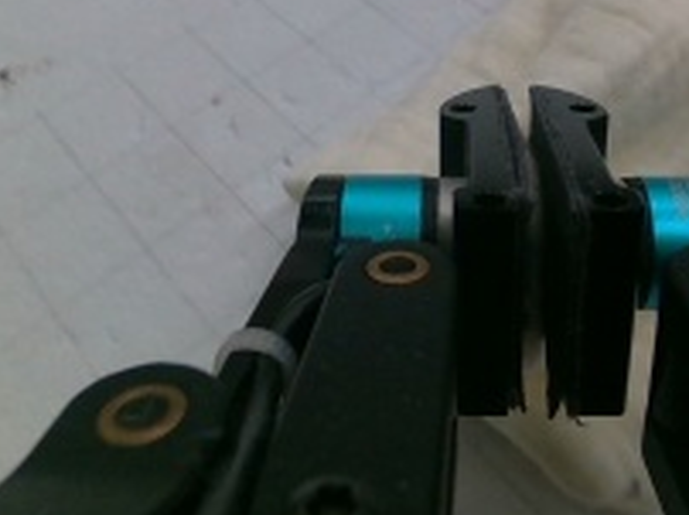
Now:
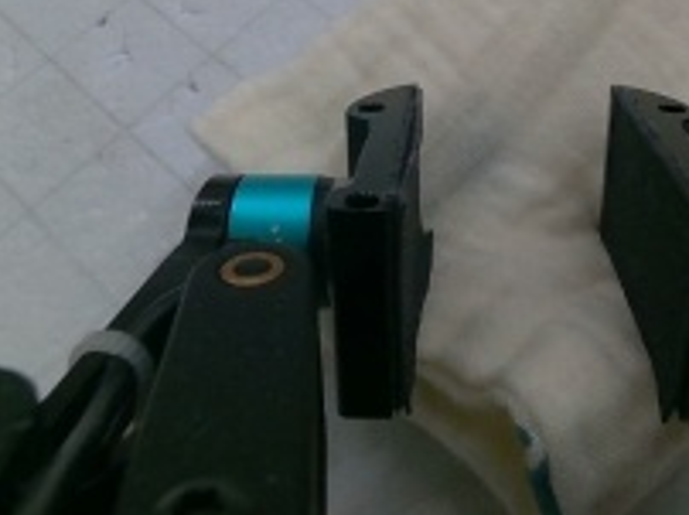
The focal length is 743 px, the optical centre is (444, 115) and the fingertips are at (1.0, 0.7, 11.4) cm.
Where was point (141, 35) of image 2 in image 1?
[247, 116]
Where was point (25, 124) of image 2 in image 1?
[147, 177]
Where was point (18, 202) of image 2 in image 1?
[138, 240]
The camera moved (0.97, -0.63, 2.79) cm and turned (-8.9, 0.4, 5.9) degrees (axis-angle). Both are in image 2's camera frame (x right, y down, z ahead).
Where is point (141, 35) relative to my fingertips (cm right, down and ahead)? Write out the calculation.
Same point in image 1: (247, 116)
Lens distortion: small
Without the rotation = (247, 116) rotated by (8.9, -0.4, -5.9) degrees = (235, 21)
Parallax in x = 235 - 141 = 94 px
Pixels from centre = 235 - 444 = -209 px
Depth = (focal length * move right - pixels from centre * move ahead) / parallax = (743 * 0.97 - (-209) * 2.79) / 94 = (720.71 - (-583.11)) / 94 = 1303.82 / 94 = 13.9 cm
Right of the camera = (x - centre x) * depth / focal length = (141 - 444) * 13.9 / 743 = -5.7 cm
Down from the camera = (y - centre y) * depth / focal length = (35 - 115) * 13.9 / 743 = -1.5 cm
From the fingertips = (right, down, depth) - fingertips = (-5.7, -1.5, 13.9) - (1.0, 0.7, 11.4) = (-6.7, -2.2, 2.5) cm
Would closing now pinch that exact spot? no
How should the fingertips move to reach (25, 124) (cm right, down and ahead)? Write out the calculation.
Same point in image 1: (147, 177)
Lens distortion: small
Without the rotation = (147, 177) rotated by (8.9, -0.4, -5.9) degrees = (144, 92)
Parallax in x = 144 - 25 = 119 px
Pixels from centre = 144 - 444 = -300 px
Depth = (focal length * move right - pixels from centre * move ahead) / parallax = (743 * 0.97 - (-300) * 2.79) / 119 = (720.71 - (-837)) / 119 = 1557.71 / 119 = 13.1 cm
Right of the camera = (x - centre x) * depth / focal length = (25 - 444) * 13.1 / 743 = -7.4 cm
Down from the camera = (y - centre y) * depth / focal length = (124 - 115) * 13.1 / 743 = 0.2 cm
From the fingertips = (right, down, depth) - fingertips = (-7.4, 0.2, 13.1) - (1.0, 0.7, 11.4) = (-8.4, -0.5, 1.7) cm
Would closing now pinch that exact spot? no
